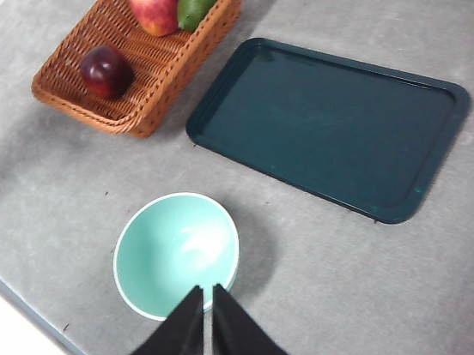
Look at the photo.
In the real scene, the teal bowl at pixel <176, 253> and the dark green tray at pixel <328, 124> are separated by 21.1 centimetres, point to point.
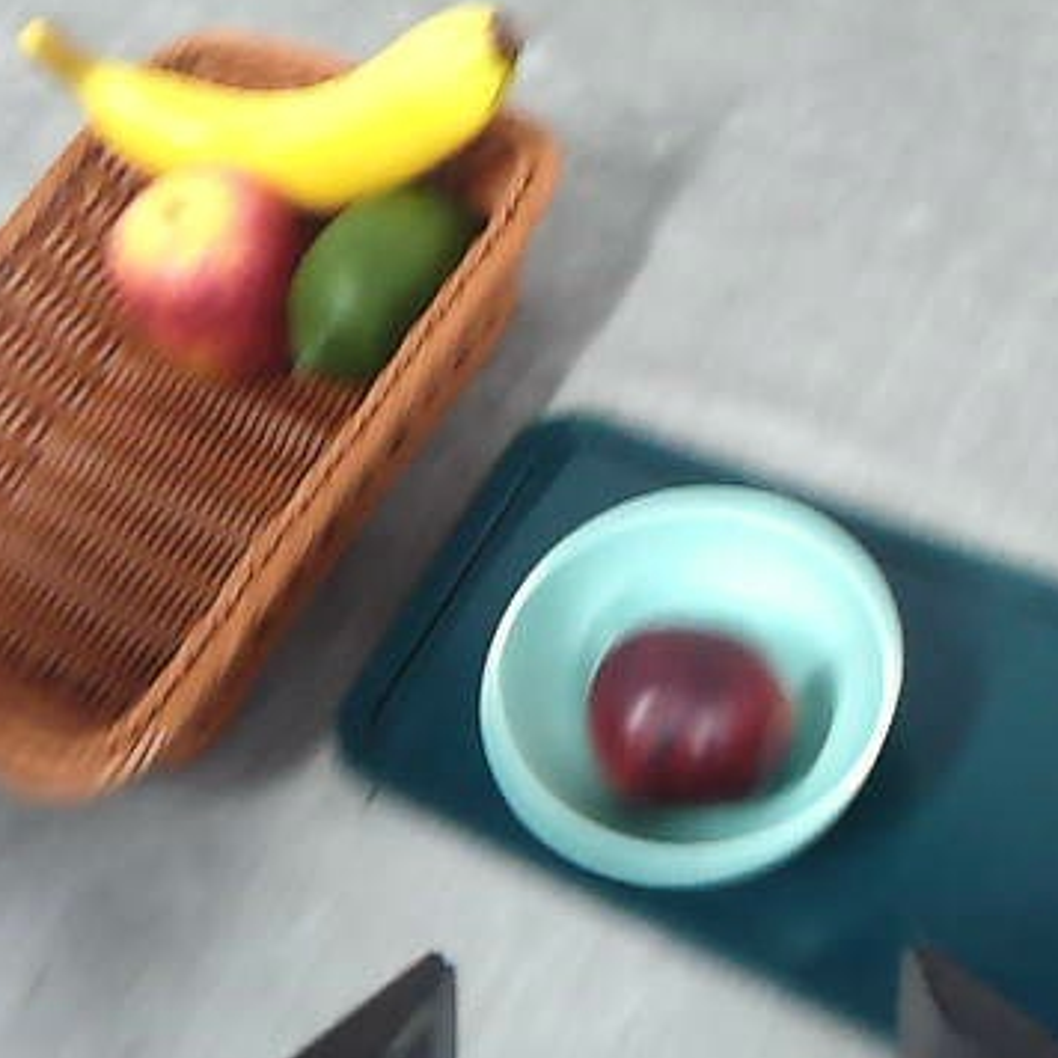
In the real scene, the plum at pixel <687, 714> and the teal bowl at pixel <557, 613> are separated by 6.2 centimetres, point to point.
